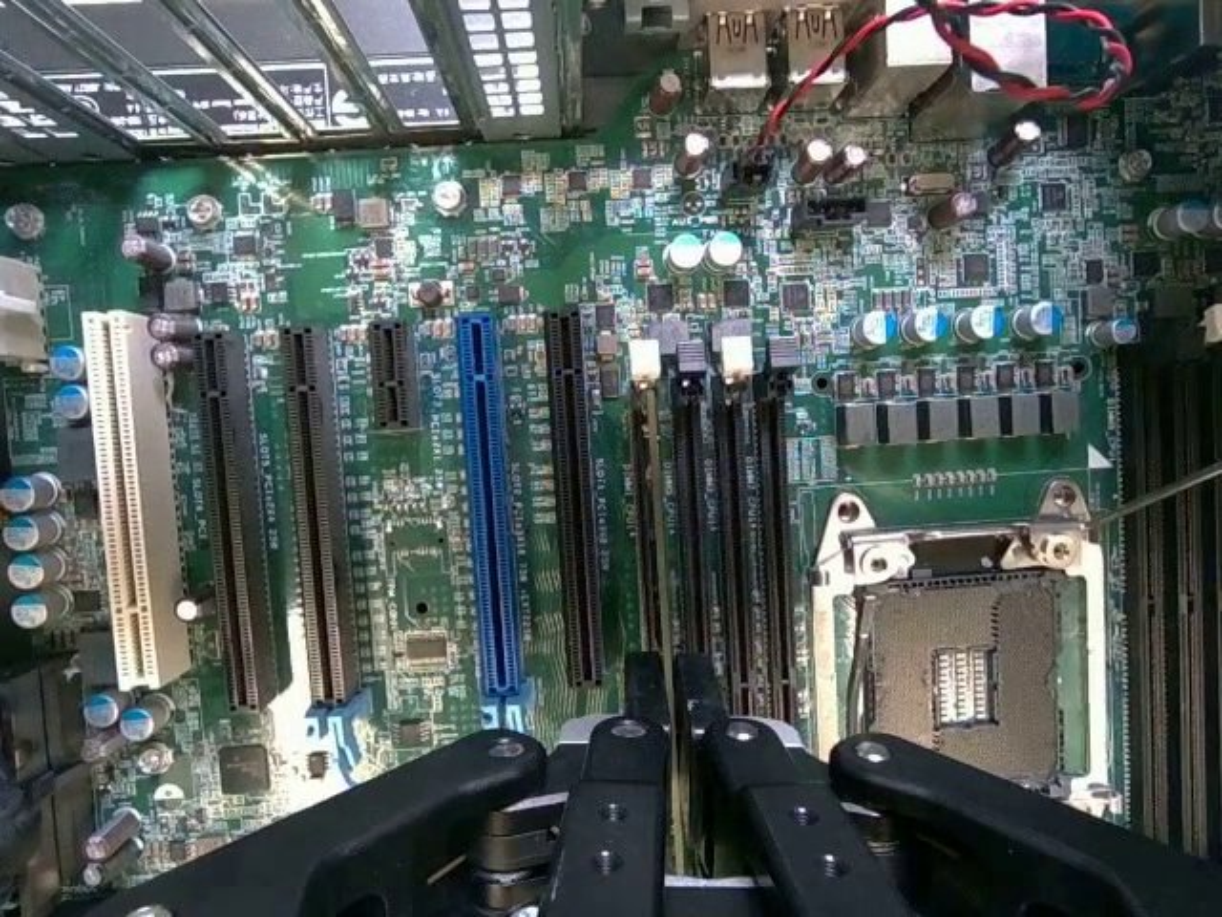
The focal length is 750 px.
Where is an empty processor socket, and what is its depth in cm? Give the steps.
Location: (963, 661)
Edges: (868, 674), (1057, 678)
Size in the image = sqrt((1057 - 868)^2 + (678 - 674)^2) = 189 px
Actual size: about 5.0 cm
Depth = focal length * actual size / size in the image = 750 * 5.0 / 189 = 19.8 cm
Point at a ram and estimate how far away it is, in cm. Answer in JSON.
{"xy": [655, 556], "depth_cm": 18.5}
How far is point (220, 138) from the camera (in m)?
0.174
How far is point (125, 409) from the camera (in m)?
0.168
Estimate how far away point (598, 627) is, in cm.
18.5
